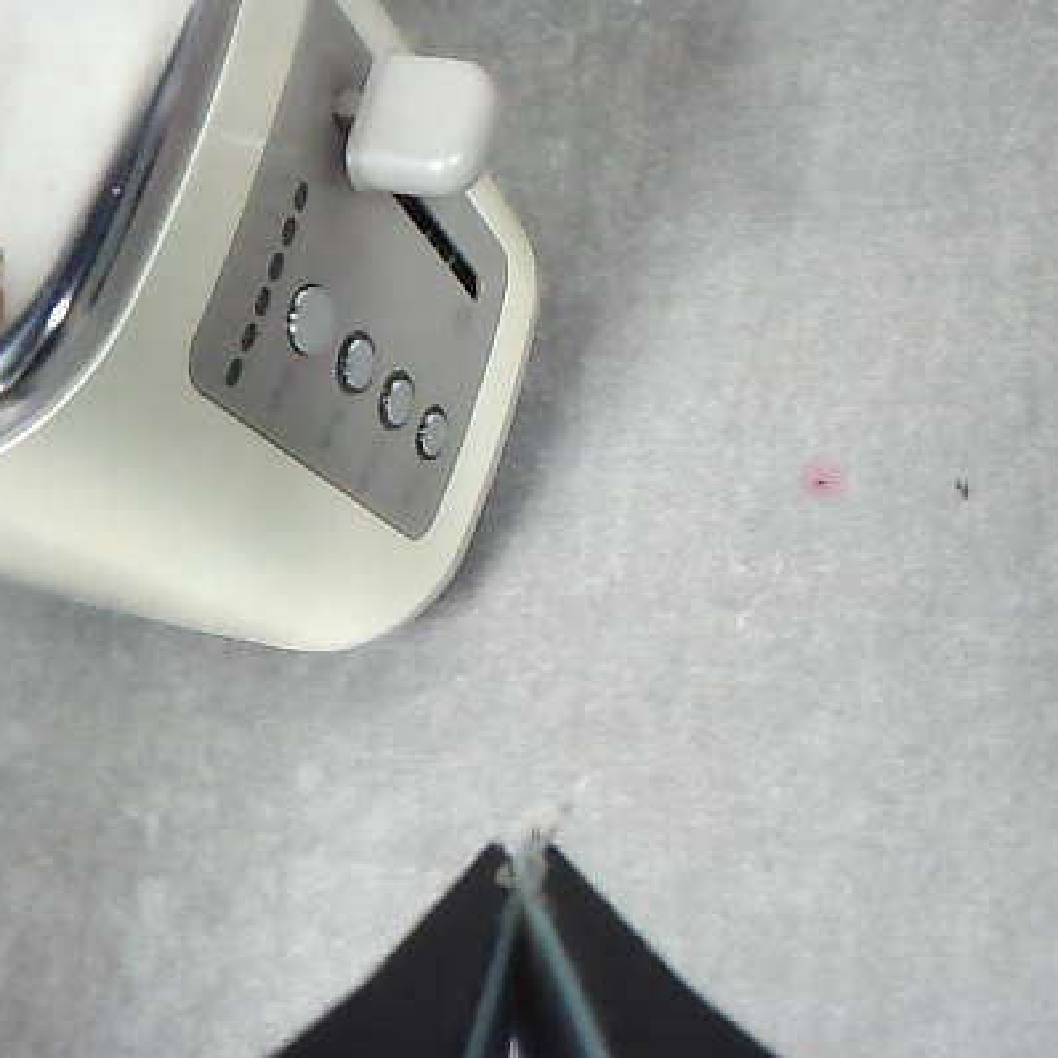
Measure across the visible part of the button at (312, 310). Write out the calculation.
Real size ~ 1.4 cm
Endpoints: (312, 285), (312, 354)
Apparent size = 354 - 285 = 69 px
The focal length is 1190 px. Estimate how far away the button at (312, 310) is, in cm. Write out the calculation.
Distance = focal length * real size / apparent size = 1190 * 1.4 / 69 = 24.1 cm
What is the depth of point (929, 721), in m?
0.315
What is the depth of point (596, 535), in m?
0.355
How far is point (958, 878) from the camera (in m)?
0.306
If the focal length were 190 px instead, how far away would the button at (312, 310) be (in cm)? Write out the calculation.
Distance = focal length * real size / apparent size = 190 * 1.4 / 69 = 3.9 cm
